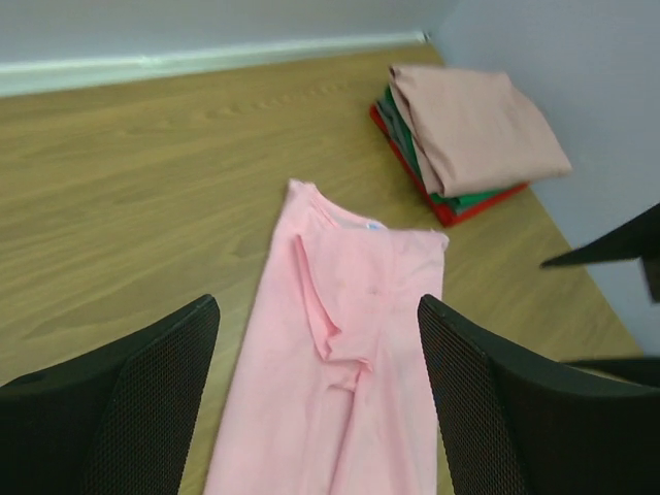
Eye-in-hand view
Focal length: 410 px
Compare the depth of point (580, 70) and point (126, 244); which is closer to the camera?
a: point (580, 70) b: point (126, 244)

b

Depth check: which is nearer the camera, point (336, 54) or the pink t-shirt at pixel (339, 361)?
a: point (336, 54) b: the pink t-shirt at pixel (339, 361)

b

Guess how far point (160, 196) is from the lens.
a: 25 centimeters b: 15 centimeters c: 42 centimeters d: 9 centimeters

c

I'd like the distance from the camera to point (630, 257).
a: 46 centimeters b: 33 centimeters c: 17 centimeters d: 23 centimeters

b

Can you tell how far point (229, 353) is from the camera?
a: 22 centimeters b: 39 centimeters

b

